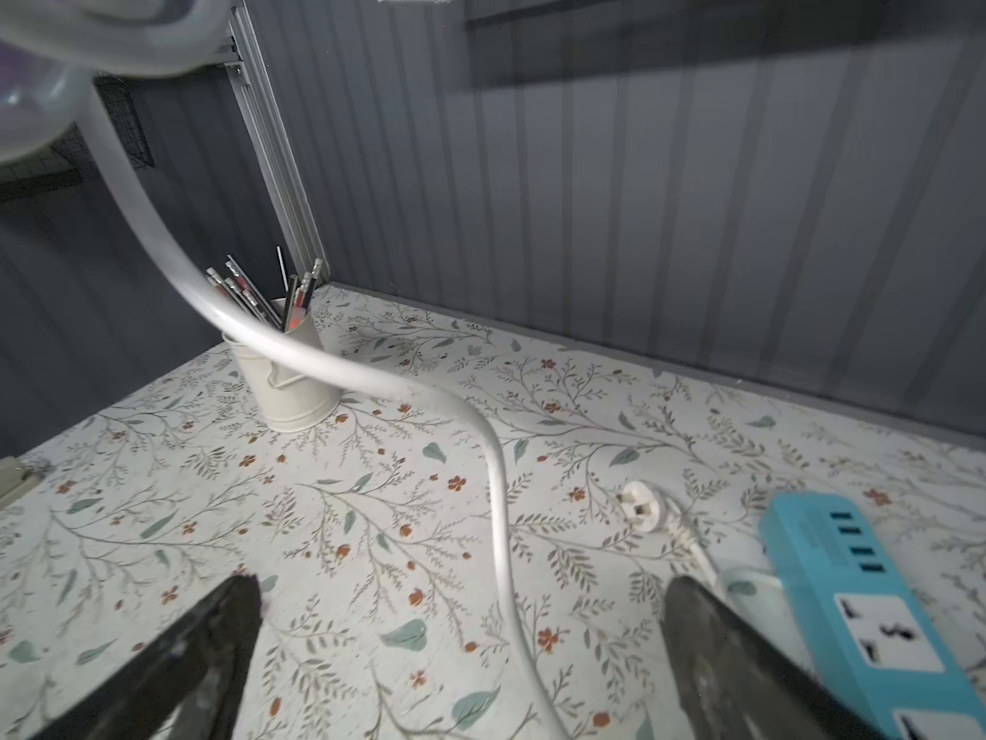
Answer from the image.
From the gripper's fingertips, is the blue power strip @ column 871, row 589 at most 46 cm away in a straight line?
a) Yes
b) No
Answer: a)
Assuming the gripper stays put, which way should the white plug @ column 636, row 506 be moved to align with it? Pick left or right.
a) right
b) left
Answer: b)
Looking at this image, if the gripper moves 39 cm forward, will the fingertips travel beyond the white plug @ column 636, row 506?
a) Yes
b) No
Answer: a)
